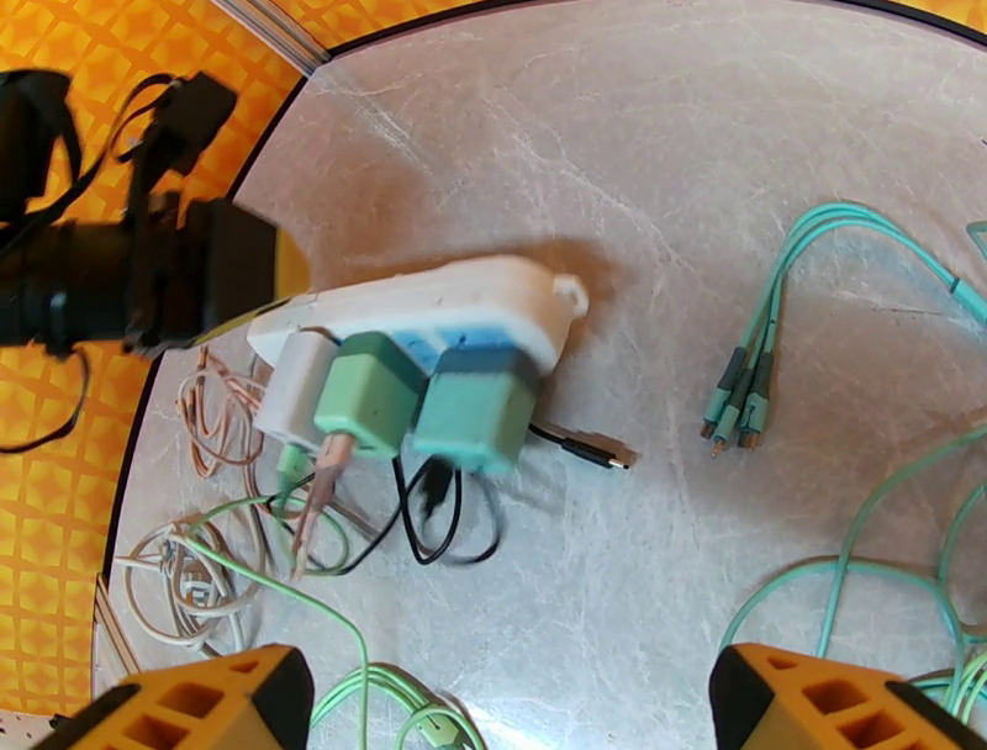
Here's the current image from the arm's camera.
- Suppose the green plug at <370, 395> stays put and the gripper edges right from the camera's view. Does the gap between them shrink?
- No
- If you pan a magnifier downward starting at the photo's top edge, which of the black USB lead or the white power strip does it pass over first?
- The white power strip
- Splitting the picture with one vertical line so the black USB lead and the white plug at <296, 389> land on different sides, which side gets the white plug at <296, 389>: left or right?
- Left
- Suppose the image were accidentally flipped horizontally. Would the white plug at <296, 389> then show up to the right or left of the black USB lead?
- Right
